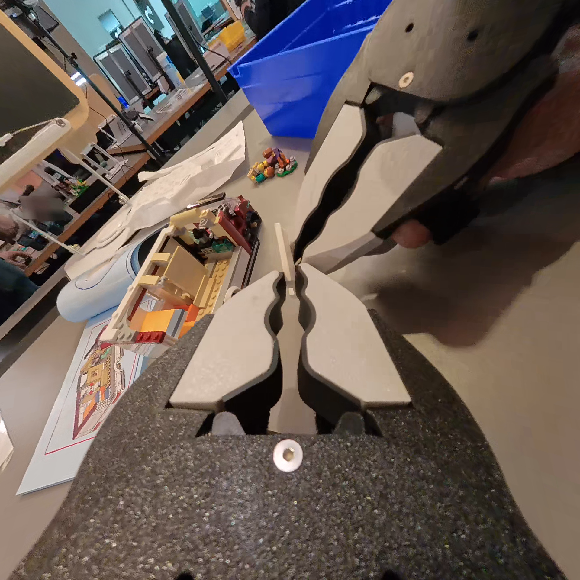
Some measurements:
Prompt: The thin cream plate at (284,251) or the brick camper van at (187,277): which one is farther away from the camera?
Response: The brick camper van

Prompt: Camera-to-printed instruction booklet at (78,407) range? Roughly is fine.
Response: 0.25 m

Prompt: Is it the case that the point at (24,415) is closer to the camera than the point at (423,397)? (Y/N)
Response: N

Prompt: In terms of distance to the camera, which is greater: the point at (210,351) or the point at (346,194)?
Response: The point at (346,194)

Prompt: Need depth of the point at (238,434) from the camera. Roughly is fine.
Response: 0.06 m

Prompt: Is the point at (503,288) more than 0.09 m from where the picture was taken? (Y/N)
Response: Y

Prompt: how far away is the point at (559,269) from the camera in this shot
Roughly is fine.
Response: 0.14 m

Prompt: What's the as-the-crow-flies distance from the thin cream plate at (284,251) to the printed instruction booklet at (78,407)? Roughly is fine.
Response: 0.28 m

